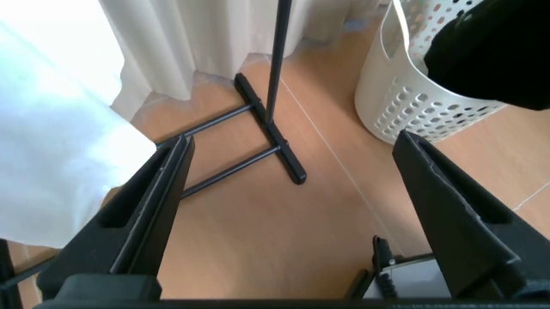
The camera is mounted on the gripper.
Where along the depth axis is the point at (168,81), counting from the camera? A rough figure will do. Around 0.75 m.
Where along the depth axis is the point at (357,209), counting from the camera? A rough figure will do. Around 0.79 m.
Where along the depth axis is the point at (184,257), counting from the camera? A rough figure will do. Around 0.71 m.
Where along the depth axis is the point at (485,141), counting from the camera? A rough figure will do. Around 0.91 m.
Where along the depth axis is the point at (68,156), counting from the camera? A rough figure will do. Around 0.33 m.
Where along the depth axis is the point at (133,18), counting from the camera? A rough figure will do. Around 0.55 m.
